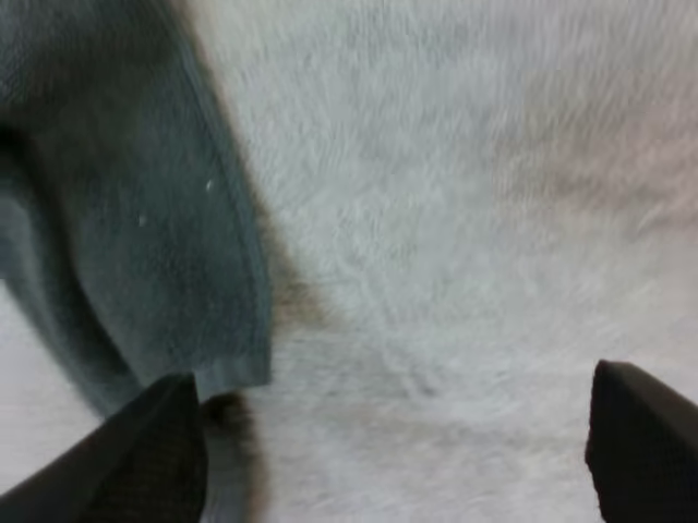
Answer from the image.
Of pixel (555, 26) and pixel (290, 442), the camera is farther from pixel (290, 442).
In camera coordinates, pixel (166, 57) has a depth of twenty-seven centimetres.
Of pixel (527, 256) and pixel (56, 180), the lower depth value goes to pixel (527, 256).
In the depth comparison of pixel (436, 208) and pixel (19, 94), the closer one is pixel (436, 208).
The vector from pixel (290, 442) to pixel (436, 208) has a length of twelve centimetres.
